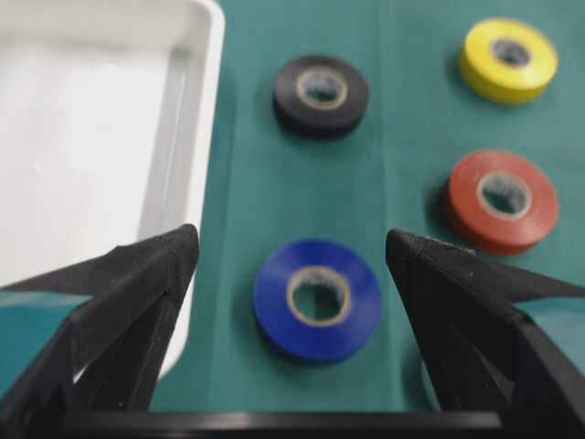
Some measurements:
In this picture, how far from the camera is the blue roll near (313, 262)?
346 millimeters from the camera.
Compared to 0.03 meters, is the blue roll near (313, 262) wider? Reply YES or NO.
YES
